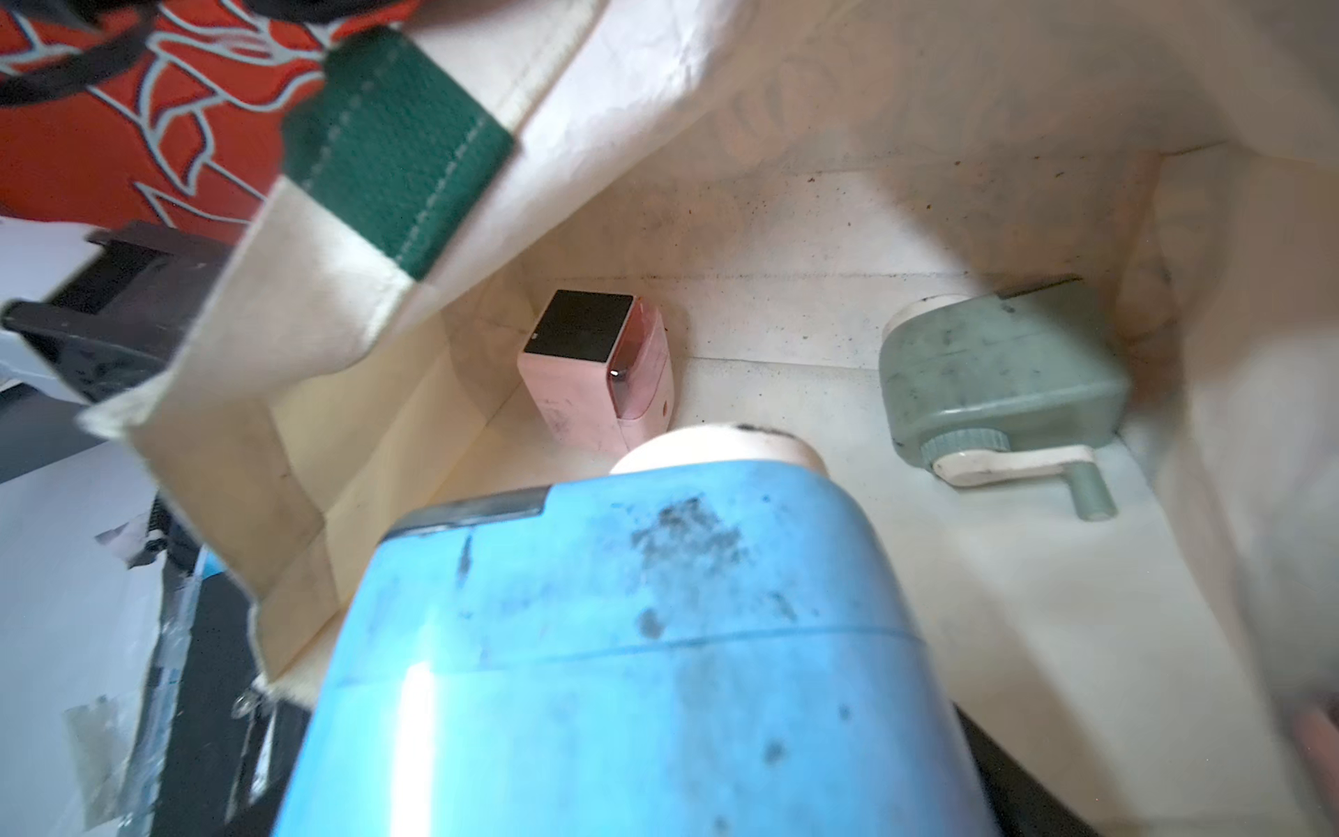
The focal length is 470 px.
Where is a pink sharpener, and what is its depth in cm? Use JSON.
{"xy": [601, 370], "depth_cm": 22.0}
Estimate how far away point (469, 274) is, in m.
0.12
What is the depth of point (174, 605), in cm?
27.1
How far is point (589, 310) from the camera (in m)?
0.24
